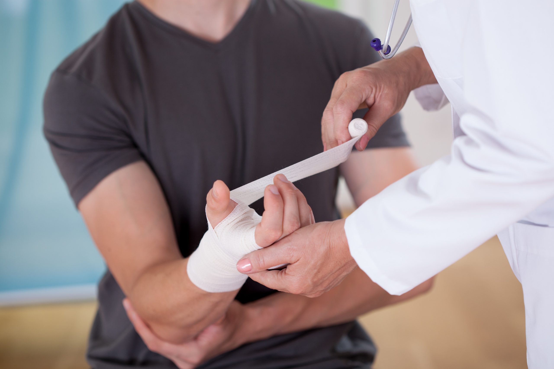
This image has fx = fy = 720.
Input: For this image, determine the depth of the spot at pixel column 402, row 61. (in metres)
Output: 1.236 metres.
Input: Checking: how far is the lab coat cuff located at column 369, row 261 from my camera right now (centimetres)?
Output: Depth: 101.0 centimetres.
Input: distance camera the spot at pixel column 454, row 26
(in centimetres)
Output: Roughly 99.8 centimetres from the viewpoint.
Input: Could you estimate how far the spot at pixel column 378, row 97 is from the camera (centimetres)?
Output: It's roughly 119.9 centimetres from the lens.
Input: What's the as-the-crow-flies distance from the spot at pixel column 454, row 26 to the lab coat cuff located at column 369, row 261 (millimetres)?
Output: Roughly 349 millimetres in a straight line.
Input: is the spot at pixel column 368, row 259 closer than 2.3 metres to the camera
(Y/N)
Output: Y
